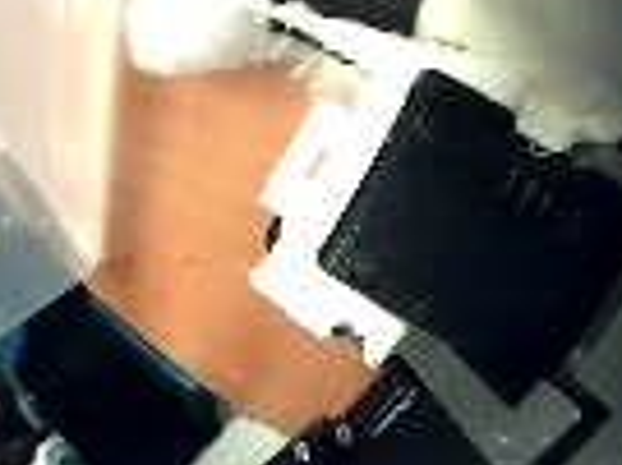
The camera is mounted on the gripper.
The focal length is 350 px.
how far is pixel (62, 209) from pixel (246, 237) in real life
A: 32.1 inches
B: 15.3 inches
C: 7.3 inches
C: 7.3 inches

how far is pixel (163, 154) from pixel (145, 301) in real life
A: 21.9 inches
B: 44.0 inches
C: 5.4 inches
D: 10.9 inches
C: 5.4 inches

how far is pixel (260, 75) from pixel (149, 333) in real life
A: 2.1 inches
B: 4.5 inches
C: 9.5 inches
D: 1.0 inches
C: 9.5 inches

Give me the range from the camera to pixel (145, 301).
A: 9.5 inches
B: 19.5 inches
A: 9.5 inches

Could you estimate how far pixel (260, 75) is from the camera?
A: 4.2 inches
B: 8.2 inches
A: 4.2 inches

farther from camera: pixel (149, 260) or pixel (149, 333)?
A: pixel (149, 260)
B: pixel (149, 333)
B: pixel (149, 333)

